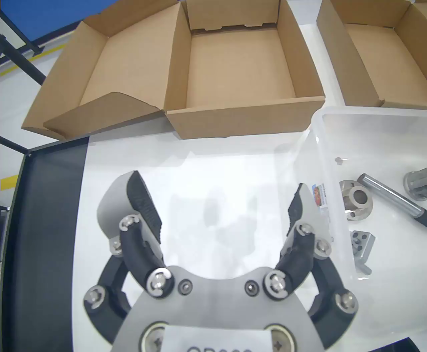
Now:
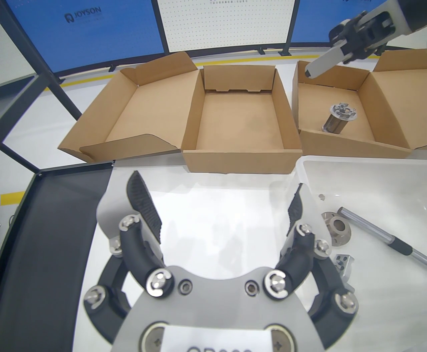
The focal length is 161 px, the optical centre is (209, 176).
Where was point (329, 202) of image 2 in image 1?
[349, 168]
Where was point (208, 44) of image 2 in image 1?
out of view
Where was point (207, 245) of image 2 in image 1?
[204, 225]
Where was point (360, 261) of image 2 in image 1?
[381, 238]
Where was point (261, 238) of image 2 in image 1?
[266, 214]
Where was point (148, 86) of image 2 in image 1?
[120, 34]
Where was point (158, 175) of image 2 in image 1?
[145, 147]
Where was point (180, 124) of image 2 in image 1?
[158, 78]
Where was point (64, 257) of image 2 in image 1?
[57, 244]
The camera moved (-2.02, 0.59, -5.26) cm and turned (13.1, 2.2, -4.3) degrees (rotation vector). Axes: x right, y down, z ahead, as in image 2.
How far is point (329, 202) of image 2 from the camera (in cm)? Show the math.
Match in image 1: (349, 168)
Lens distortion: too large to triangulate
Depth by eye: about 28.6 cm
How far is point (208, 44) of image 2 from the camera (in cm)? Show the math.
Match in image 1: out of view, so can't triangulate
Depth by eye: about 158.4 cm
